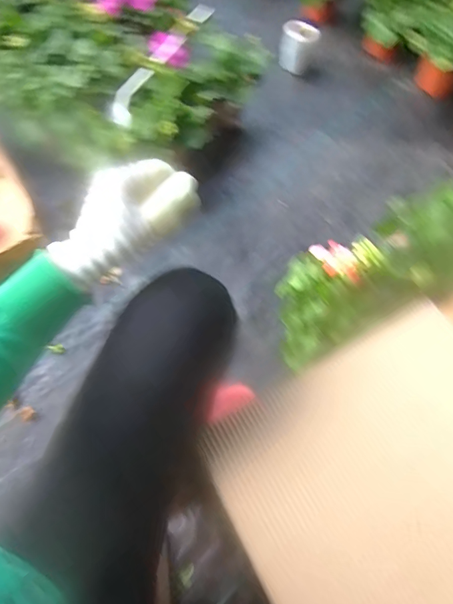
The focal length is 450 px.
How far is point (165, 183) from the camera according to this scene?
1.437 ft

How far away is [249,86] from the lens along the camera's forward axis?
1.057 metres

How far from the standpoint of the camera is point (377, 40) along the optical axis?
1185 millimetres

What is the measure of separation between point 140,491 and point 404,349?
1.113 feet

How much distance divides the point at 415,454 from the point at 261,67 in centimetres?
92.1

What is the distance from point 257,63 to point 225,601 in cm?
109.8

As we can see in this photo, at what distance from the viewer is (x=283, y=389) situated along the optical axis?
1.738 feet

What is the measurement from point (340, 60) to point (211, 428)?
1157mm

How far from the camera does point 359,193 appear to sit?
1052 millimetres

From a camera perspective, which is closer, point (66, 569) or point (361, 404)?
point (66, 569)

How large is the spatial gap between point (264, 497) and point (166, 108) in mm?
784

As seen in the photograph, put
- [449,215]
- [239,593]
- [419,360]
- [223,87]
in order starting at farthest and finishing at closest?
[223,87] > [449,215] > [239,593] > [419,360]

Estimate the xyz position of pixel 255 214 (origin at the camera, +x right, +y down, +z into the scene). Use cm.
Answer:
(6.7, -20.5, 104.3)

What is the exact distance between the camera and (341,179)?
1053mm

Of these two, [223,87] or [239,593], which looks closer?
[239,593]

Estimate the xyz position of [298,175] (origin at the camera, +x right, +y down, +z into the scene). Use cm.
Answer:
(17.1, -30.1, 105.8)

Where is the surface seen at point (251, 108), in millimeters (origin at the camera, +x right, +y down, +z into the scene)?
(67, -513, 1185)

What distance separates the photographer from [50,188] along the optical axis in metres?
1.073

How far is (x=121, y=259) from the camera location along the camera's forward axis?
0.435 metres

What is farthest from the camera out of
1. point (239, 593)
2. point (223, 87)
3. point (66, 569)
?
point (223, 87)

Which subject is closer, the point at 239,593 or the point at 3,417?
the point at 239,593

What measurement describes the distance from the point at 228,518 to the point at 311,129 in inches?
39.40

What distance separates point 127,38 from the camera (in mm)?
1087
